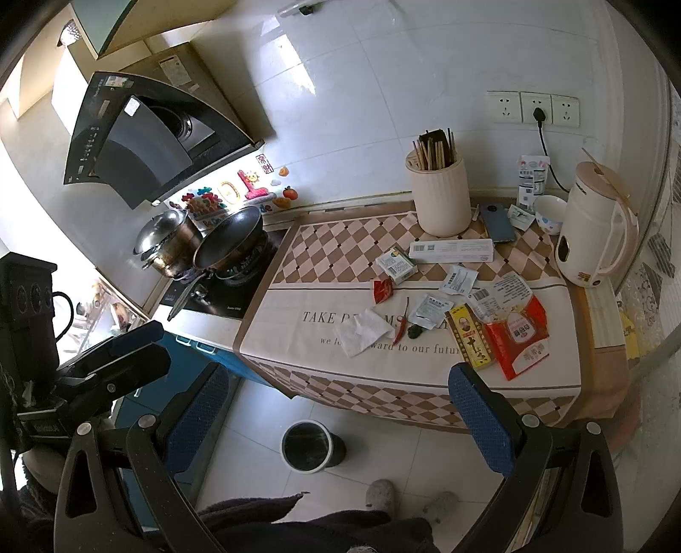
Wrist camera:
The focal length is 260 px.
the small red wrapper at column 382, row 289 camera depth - 66.4 centimeters
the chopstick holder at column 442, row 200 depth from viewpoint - 60.2 centimeters
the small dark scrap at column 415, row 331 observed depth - 58.1 centimeters
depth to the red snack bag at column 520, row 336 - 48.0 centimeters
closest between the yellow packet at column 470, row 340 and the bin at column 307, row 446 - the yellow packet
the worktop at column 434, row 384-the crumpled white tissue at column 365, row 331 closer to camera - the worktop
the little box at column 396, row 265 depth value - 68.8 centimeters
